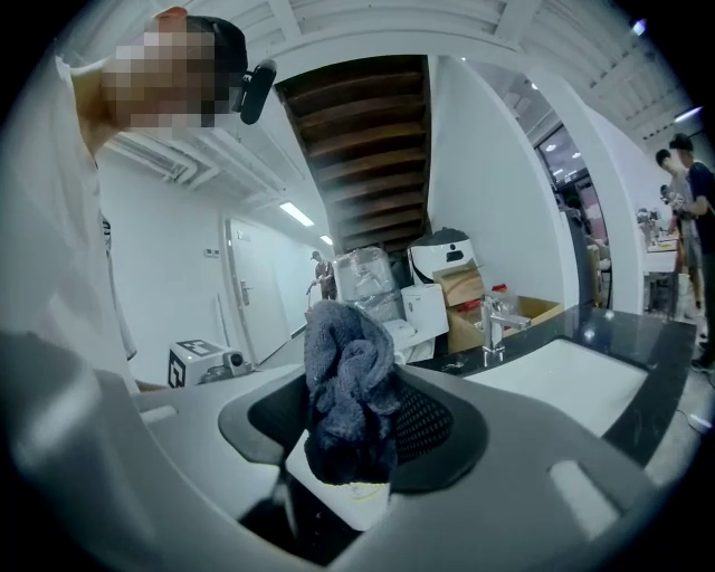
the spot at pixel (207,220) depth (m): 1.53
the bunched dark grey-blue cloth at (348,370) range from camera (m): 0.07
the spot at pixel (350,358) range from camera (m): 0.08
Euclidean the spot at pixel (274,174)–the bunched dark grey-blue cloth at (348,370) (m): 2.42
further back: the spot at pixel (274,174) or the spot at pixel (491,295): spot at pixel (274,174)
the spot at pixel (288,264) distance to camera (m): 3.30
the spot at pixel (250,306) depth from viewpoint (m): 2.05
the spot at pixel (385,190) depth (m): 1.76
